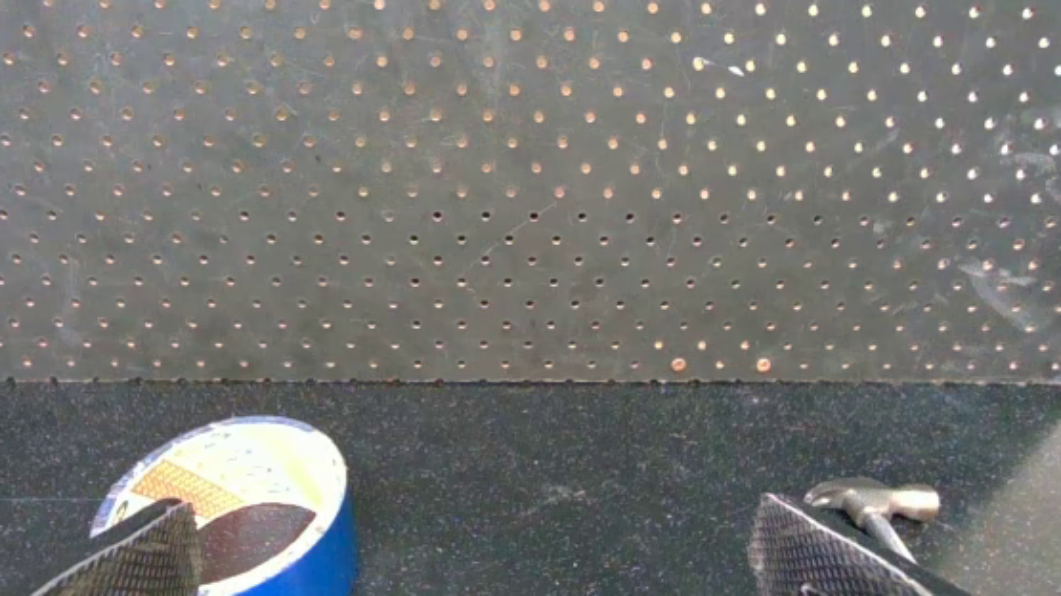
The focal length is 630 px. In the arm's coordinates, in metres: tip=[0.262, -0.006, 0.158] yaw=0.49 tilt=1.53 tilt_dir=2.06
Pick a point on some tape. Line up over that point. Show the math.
Tape: at (241, 510)
Where the gripper would land: below the image
Error right in the image ≈ -0.110 m
Error up in the image ≈ 0.132 m
Image right, in the arm's axes = (cos(yaw), sin(yaw)) = (cos(0.49), sin(0.49)) = (0.882, 0.471)
Image up, in the arm's axes = (-sin(yaw), cos(yaw)) = (-0.471, 0.882)
Move = error right × image right + error up × image up = -0.110 × (0.882, 0.471) + 0.132 × (-0.471, 0.882) = (-0.159, 0.065) m
Goal = tip + move = (0.262, -0.006) + (-0.159, 0.065) = (0.103, 0.059) m
Distance to move = √((-0.159)² + 0.065²) = 0.172 m
Already lined up (within 0.02 m)? 0.172 ≥ 0.02, so no
